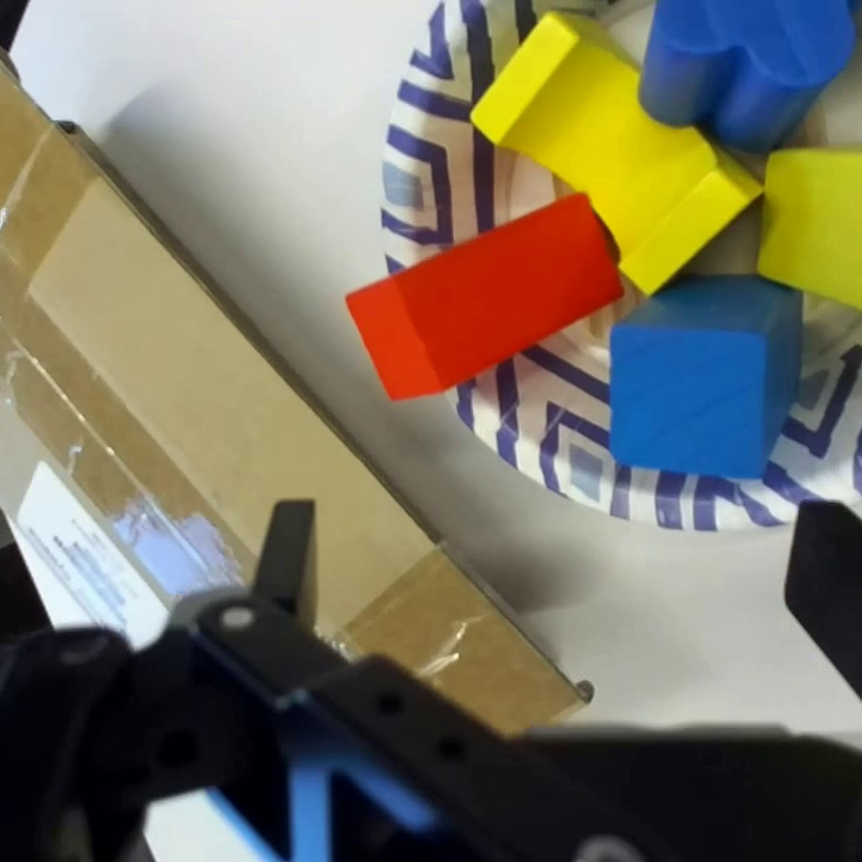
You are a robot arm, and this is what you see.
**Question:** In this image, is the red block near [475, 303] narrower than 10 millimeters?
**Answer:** No

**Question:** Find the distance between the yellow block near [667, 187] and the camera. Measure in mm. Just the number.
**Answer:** 197

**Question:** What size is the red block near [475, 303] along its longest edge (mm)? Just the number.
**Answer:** 64

